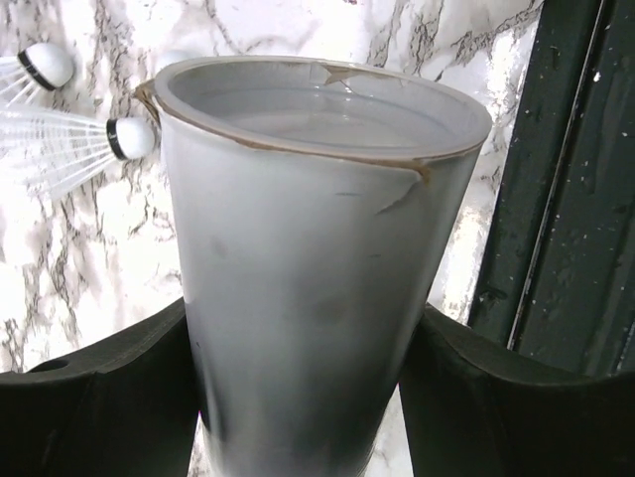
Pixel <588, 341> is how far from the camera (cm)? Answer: I'd say 25.0 cm.
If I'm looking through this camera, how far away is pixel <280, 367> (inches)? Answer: Approximately 3.4 in.
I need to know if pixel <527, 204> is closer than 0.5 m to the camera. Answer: Yes
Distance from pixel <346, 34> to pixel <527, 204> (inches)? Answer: That's roughly 6.0 in.
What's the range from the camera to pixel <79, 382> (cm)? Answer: 6.2 cm or so.
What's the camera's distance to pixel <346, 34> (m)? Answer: Pixel <346, 34> sits about 0.234 m away.
